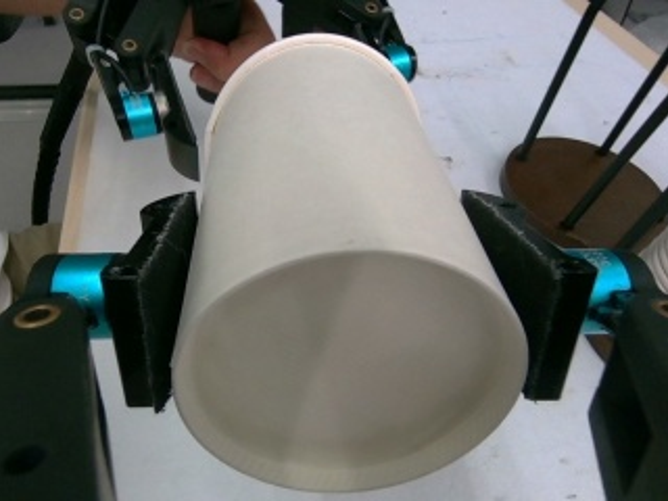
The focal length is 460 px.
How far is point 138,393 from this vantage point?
0.255ft

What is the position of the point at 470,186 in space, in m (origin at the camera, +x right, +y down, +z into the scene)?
(0.095, -0.045, 0.328)

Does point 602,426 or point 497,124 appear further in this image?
point 497,124

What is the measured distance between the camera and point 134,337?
2.86 inches

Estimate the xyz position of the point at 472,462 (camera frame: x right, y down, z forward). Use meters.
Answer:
(0.063, 0.096, 0.212)

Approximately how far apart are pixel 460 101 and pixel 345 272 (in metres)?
0.365

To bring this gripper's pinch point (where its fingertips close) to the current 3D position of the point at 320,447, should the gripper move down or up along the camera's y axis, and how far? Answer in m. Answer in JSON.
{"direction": "down", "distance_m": 0.033}

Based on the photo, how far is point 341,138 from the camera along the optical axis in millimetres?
87

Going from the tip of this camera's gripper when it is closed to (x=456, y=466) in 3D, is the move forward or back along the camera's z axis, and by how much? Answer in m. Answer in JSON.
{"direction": "forward", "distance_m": 0.097}

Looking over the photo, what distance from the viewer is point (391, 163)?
85mm

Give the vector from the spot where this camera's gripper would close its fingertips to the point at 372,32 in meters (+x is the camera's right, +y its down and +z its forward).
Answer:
(0.017, -0.093, 0.068)

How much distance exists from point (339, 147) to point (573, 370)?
0.220 metres

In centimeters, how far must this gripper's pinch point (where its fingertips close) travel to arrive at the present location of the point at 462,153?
26.9

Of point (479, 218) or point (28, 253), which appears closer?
point (479, 218)

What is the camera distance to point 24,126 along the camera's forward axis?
110.9 cm

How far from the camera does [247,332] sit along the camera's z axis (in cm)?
7.5

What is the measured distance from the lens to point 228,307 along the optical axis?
71 mm

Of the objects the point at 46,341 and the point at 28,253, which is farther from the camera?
the point at 28,253

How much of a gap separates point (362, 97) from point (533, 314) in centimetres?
5.7

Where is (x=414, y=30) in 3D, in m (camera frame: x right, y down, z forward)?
(0.080, -0.223, 0.466)

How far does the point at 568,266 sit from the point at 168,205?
0.076 metres

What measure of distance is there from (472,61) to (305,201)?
1.394ft

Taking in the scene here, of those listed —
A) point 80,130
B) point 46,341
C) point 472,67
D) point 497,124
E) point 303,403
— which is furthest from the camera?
point 472,67

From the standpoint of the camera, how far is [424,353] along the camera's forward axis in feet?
0.263

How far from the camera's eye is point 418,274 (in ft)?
0.231

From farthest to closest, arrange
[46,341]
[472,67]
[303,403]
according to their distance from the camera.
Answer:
[472,67] → [303,403] → [46,341]

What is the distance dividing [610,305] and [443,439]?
1.51 inches
